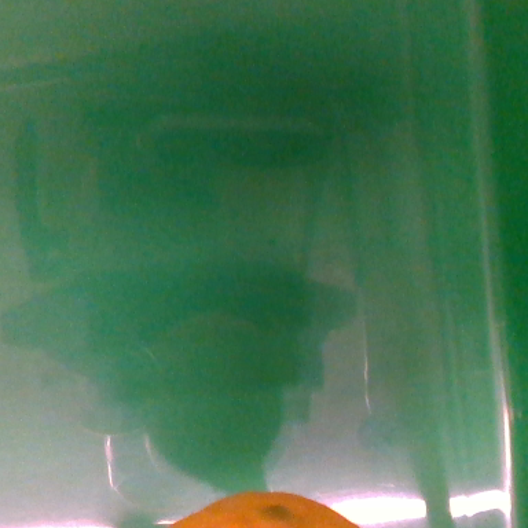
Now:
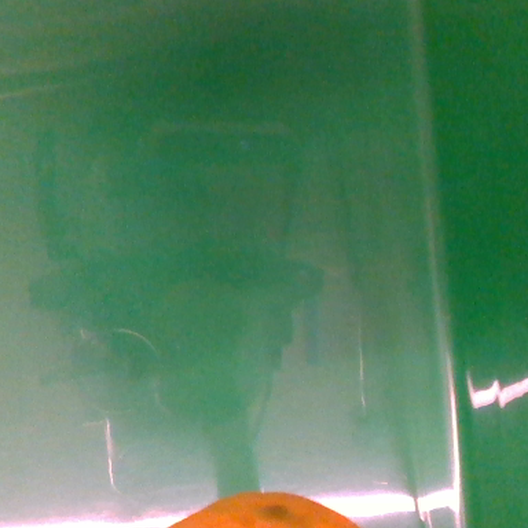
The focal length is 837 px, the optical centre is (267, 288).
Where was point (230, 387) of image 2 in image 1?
[247, 410]
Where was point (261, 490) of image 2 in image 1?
hidden
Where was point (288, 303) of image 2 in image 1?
[316, 312]
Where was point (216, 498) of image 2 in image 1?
hidden
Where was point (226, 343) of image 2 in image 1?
[243, 358]
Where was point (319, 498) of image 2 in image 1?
hidden
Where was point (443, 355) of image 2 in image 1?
[497, 373]
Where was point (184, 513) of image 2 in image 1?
out of view
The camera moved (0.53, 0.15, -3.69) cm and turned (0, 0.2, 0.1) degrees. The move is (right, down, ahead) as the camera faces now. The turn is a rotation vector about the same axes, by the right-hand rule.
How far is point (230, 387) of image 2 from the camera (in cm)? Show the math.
Match in image 1: (247, 410)
Lens distortion: small
Without the rotation = (247, 410) rotated by (0, -0.2, -0.1) degrees = (244, 410)
Parallax in y = 410 - 387 = 23 px
Pixels from centre = 410 - 288 = 122 px
Depth = (focal length * move down - pixels from centre * move ahead) / parallax = (837 * 0.15 - 122 * (-3.69)) / 23 = (125.55 - (-450.18)) / 23 = 575.73 / 23 = 25.0 cm
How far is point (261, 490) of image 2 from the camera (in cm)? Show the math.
Match in image 1: hidden, so can't triangulate
Depth by eye ~ 25.7 cm
